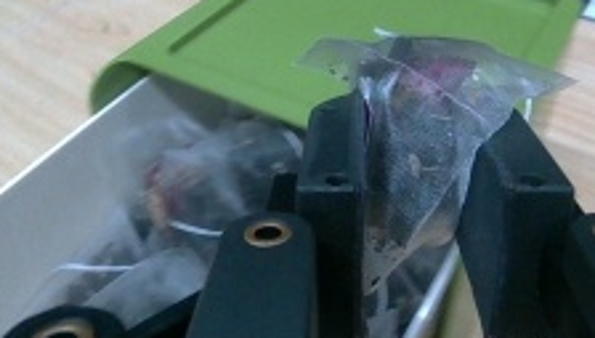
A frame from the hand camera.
**Question:** What's the camera's distance to the lid near (349, 22) in millimetres? Roughly is fine. Number only.
**Answer:** 225

**Question:** What's the camera's distance to the box near (30, 211) in millimetres? Roughly is fine. Number only.
**Answer:** 203

**Question:** What's the camera's distance to the point at (120, 43) in millimetres? Roughly is fine. Number only.
**Answer:** 452

**Question:** What's the camera's distance to the point at (49, 304) in millimetres? Roughly is fine. Number only.
**Answer:** 206

**Question:** What's the camera's distance to the point at (27, 73) in millimetres? Roughly is fine. Number only.
**Answer:** 433

**Question:** What's the camera's distance to the point at (208, 235) in millimetres? Roughly is fine. Number only.
**Answer:** 197

**Question:** From the camera, how far is the point at (197, 208) in millimetres? Roughly is fine. Number only.
**Answer:** 201

